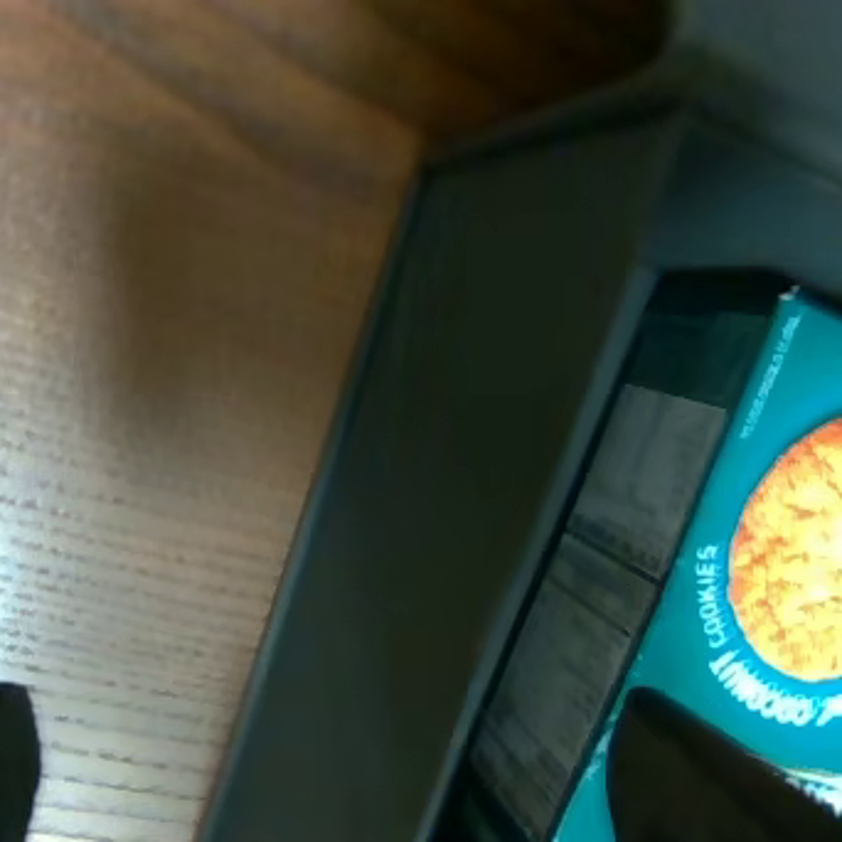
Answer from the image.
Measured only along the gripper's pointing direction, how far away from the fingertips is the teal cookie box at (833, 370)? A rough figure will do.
8cm
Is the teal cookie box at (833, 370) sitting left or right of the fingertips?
Right
